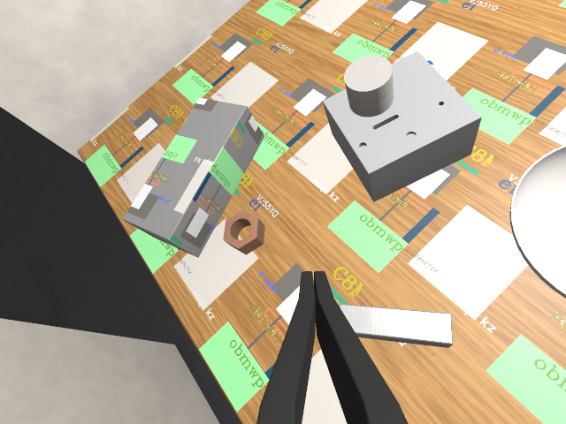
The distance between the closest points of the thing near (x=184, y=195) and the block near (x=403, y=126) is 87 mm.
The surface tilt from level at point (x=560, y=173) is 49 degrees.
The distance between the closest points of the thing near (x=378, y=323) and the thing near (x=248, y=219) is 111 mm.
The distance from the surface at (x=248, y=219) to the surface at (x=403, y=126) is 178 mm.
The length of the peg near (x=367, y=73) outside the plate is 34 mm.
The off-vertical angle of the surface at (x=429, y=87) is 90 degrees.
